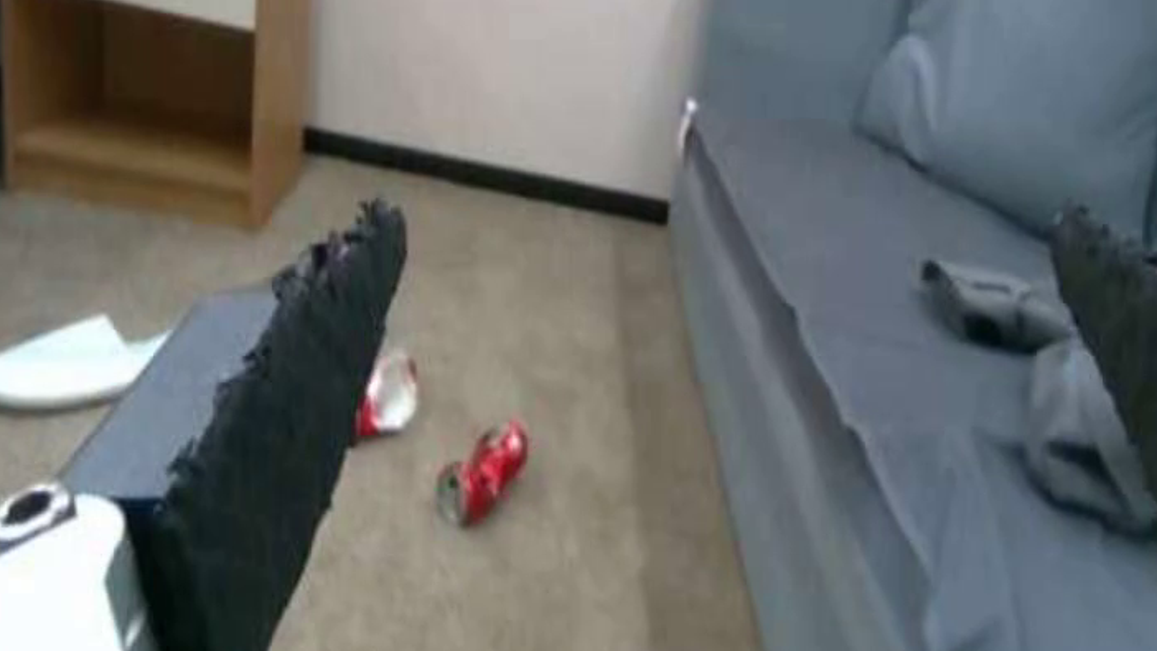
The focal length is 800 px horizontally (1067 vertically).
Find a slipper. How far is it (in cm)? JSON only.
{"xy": [83, 363], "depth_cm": 95.6}
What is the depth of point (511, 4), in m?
1.72
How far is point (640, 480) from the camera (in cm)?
109.7
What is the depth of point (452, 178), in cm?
179.3
